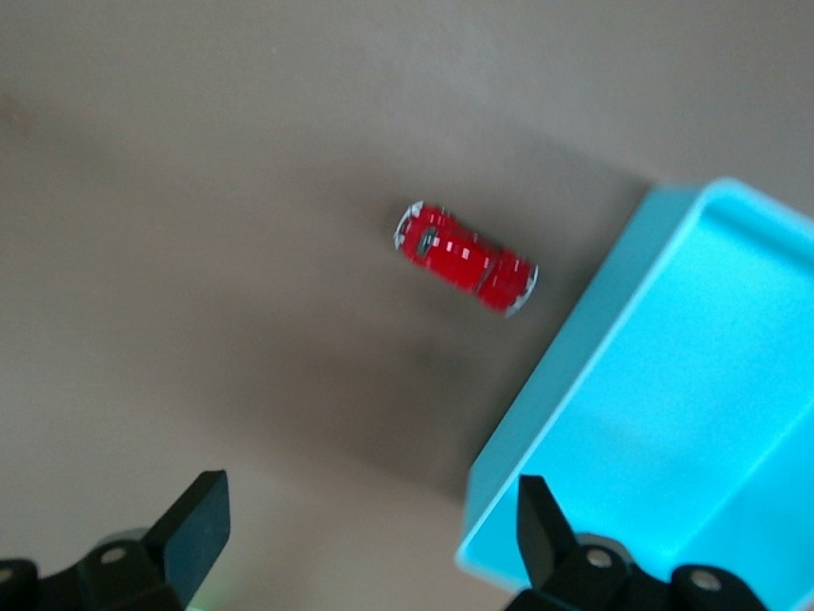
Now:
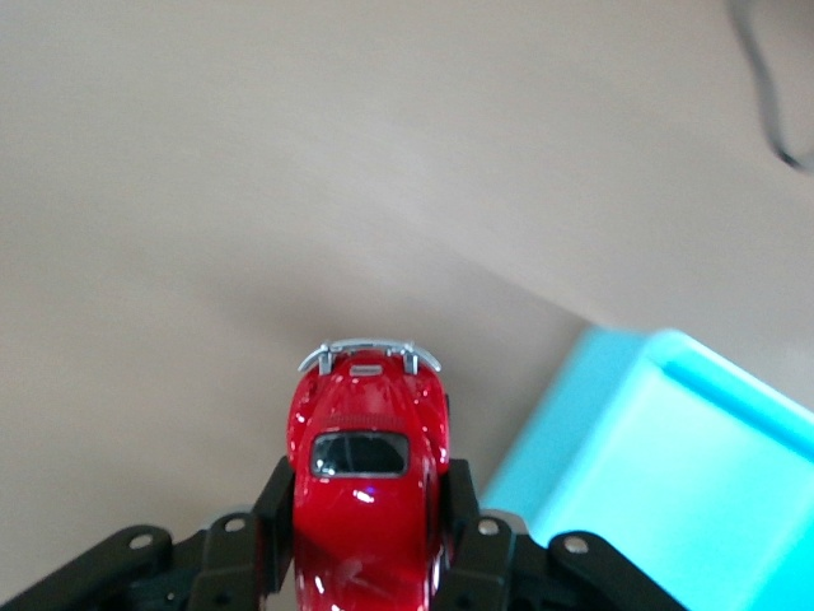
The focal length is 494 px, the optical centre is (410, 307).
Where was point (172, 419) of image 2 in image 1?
[282, 286]
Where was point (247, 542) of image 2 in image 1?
on the gripper
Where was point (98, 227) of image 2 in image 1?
[201, 130]
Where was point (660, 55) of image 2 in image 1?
out of view
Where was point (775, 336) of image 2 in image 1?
out of view
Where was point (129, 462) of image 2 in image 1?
[254, 322]
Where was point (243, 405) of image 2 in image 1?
[336, 271]
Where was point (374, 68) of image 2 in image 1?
out of view
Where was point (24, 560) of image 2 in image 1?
[194, 396]
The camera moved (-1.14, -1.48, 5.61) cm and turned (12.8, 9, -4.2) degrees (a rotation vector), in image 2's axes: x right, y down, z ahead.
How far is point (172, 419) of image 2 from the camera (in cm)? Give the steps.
Match in image 1: (282, 286)
Lens distortion: small
Corrected for the turn = (282, 286) rotated by (-12.8, -9, 4.2) degrees = (190, 386)
Disparity in y = 386 - 419 = -33 px
Pixels from centre = 386 - 307 = 79 px
Depth = (focal length * move down - pixels from centre * move ahead) / disparity = (494 * (-1.48) - 79 * 5.61) / (-33) = (-731.12 - 443.19) / (-33) = -1174.31 / (-33) = 35.6 cm
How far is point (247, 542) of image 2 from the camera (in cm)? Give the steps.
Match in image 1: it moves with the camera, so can't triangulate
Depth: about 11.0 cm
